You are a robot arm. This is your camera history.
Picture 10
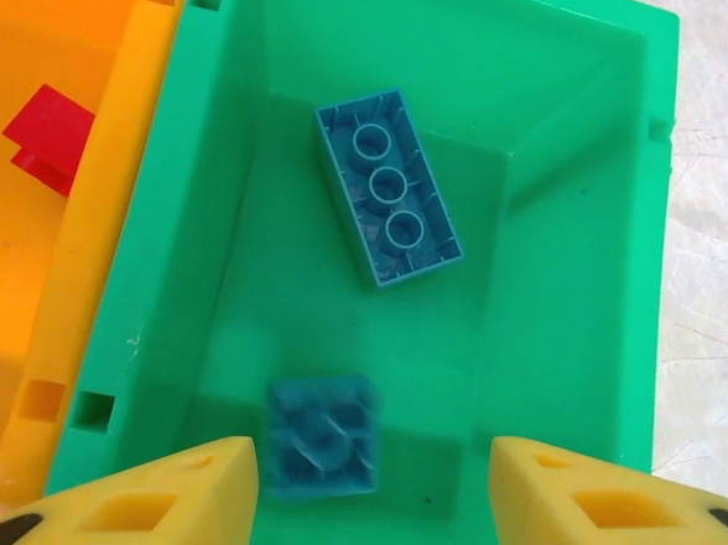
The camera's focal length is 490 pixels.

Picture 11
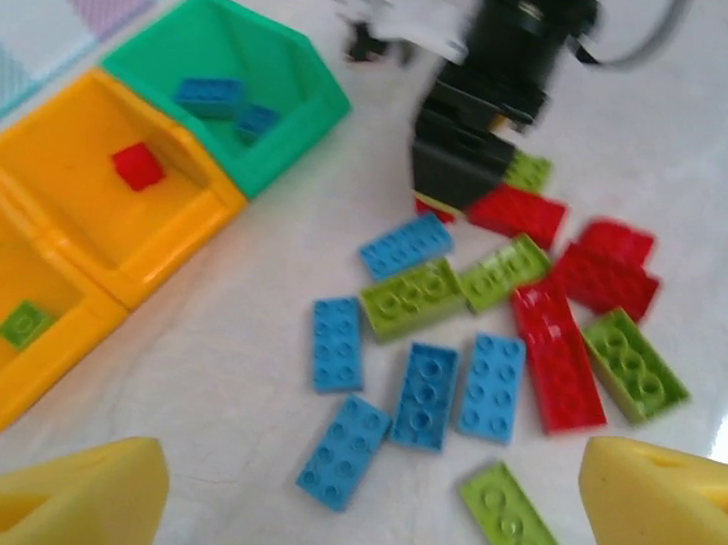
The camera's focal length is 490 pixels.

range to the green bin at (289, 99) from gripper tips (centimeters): 42.5
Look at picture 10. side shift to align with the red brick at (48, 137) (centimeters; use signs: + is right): -9.3
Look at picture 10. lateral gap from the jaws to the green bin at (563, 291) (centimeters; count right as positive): +5.4
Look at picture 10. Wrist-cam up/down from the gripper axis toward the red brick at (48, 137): up
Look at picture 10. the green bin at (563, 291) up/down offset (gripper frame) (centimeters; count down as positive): -0.9
